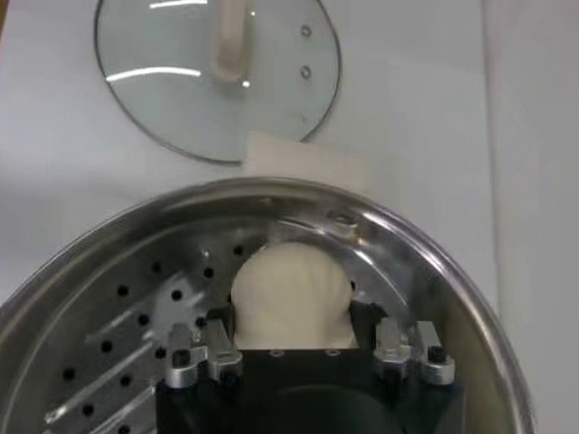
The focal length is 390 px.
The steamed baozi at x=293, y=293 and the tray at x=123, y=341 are 111 mm apart.
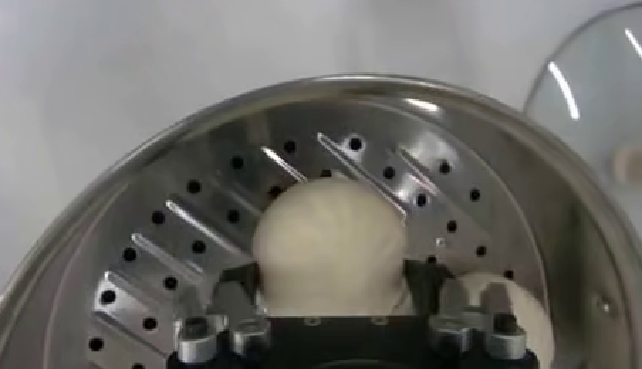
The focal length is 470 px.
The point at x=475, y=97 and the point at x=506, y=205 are 113 mm apart.
